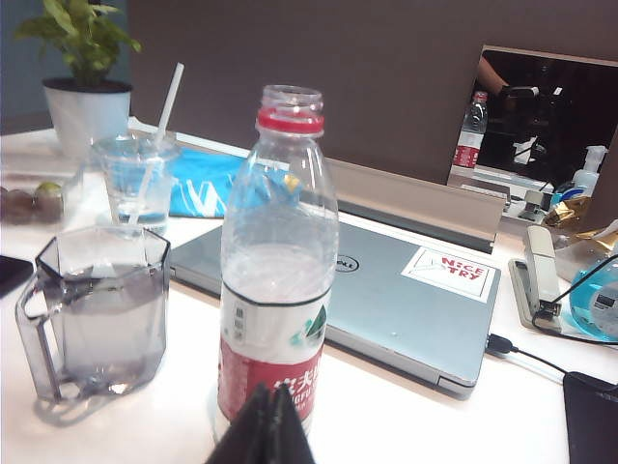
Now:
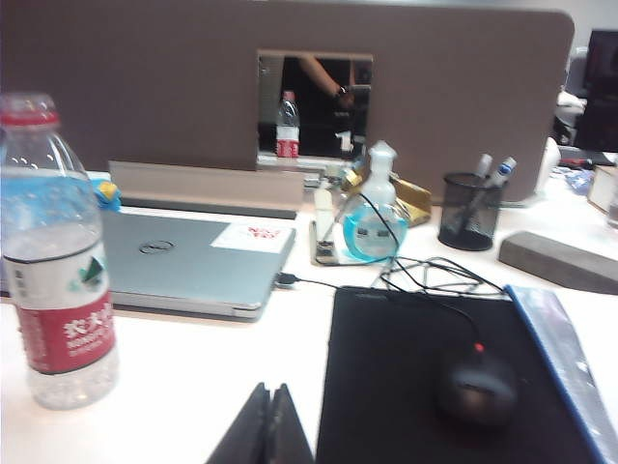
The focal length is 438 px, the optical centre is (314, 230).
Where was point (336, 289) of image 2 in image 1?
[564, 374]
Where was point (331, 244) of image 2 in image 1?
[556, 306]
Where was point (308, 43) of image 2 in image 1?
[556, 45]
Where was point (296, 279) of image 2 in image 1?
[513, 349]
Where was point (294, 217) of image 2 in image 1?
[490, 251]
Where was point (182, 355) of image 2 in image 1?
[378, 426]
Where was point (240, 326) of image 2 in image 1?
[449, 403]
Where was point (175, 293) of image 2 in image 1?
[368, 334]
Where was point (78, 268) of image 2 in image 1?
[307, 319]
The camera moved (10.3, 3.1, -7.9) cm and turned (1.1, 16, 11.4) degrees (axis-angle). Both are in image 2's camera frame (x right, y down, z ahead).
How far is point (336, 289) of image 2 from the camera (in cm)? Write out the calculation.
Match in image 1: (564, 374)
Lens distortion: small
Without the rotation = (564, 374) rotated by (-1.1, -16, -11.4) degrees = (443, 331)
Parallax in x = 443 - 336 = 107 px
Pixels from centre = 443 - 314 = 129 px
Depth = (focal length × move right - pixels from centre × move ahead) / parallax = (438 × 10.3 - 129 × (-7.9)) / 107 = (4511.4 - (-1019.1)) / 107 = 5530.5 / 107 = 51.7 cm
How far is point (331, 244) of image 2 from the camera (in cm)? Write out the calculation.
Match in image 1: (556, 306)
Lens distortion: small
Without the rotation = (556, 306) rotated by (-1.1, -16, -11.4) degrees = (425, 273)
Parallax in x = 425 - 331 = 94 px
Pixels from centre = 425 - 314 = 111 px
Depth = (focal length × move right - pixels from centre × move ahead) / parallax = (438 × 10.3 - 111 × (-7.9)) / 94 = (4511.4 - (-876.9)) / 94 = 5388.3 / 94 = 57.3 cm
